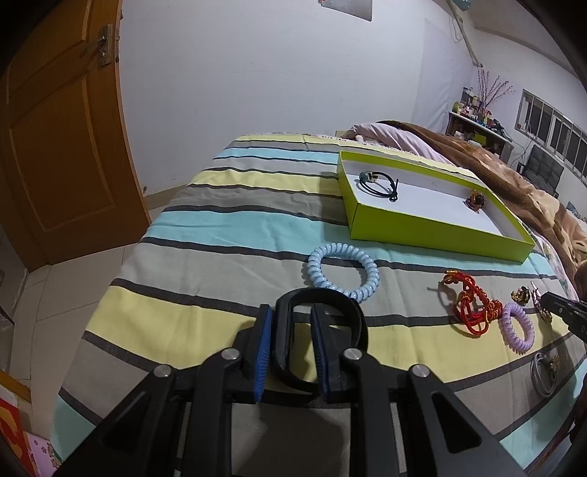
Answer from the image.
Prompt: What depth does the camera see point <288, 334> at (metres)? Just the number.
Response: 0.108

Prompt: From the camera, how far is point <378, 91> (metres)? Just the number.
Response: 1.208

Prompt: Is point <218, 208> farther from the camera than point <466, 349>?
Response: Yes

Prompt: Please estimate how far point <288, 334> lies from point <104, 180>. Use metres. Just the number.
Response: 0.986

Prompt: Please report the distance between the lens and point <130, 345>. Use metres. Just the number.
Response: 0.106

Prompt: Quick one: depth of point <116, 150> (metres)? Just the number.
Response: 0.600

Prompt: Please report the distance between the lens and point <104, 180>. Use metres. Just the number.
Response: 0.649

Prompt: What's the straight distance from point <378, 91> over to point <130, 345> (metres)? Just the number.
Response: 1.774

